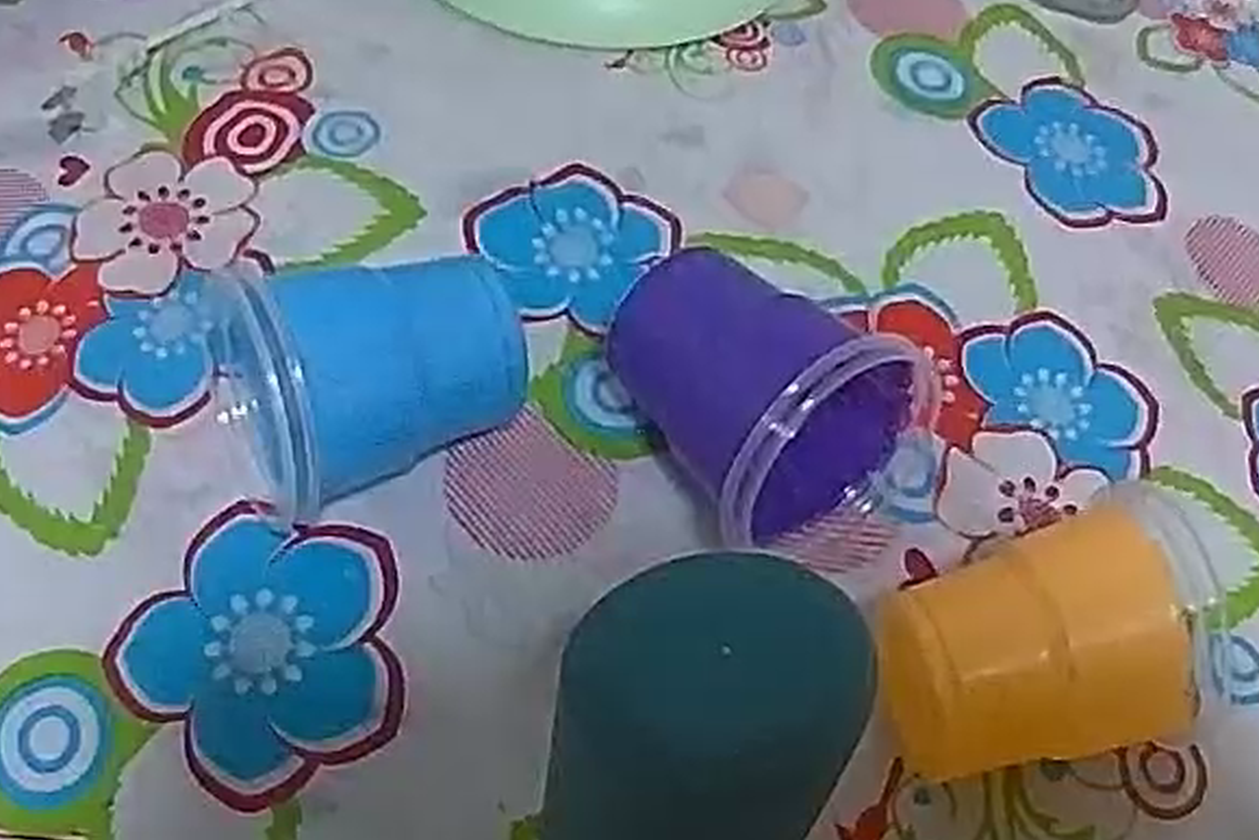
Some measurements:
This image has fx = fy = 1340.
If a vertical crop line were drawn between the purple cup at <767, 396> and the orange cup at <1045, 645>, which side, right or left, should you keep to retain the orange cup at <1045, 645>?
Right
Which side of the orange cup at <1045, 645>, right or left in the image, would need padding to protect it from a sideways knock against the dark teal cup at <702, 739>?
Left
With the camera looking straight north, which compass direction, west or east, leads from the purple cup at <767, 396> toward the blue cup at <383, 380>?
West
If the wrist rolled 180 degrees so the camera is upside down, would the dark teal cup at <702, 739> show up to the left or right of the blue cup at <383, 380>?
Left
